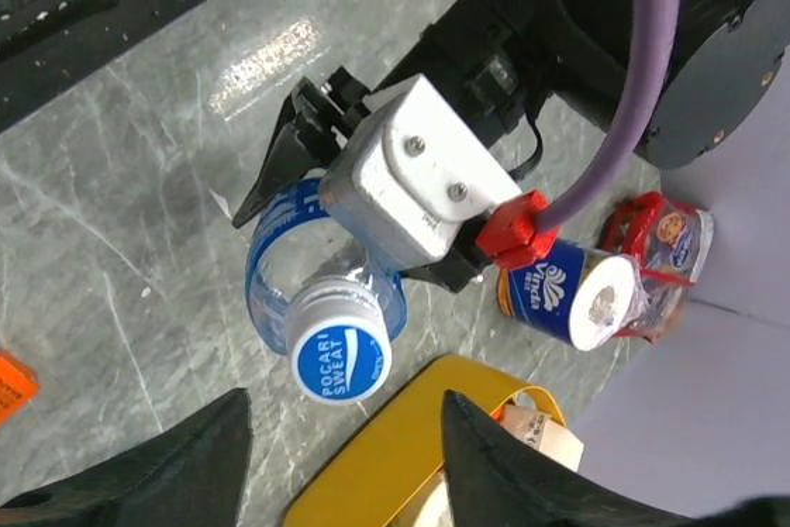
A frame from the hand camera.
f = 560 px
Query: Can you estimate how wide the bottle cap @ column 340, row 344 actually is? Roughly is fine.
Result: 3 centimeters
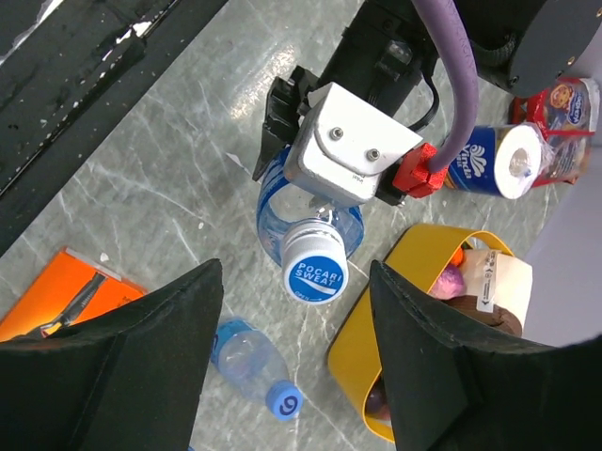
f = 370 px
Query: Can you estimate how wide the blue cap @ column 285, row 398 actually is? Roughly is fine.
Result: 3 centimeters
